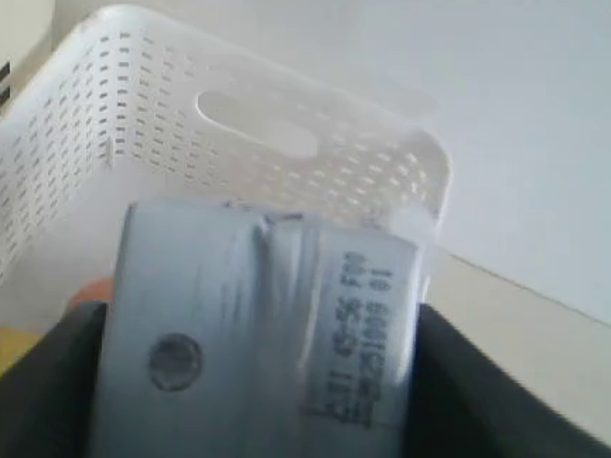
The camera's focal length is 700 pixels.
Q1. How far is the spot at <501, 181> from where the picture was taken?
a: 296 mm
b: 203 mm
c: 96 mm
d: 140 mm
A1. a

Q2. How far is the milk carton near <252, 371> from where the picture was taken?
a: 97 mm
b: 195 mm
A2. a

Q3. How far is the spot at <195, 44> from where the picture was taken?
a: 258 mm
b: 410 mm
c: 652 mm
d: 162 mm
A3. a

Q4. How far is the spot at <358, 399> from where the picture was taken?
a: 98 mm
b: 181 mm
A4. a

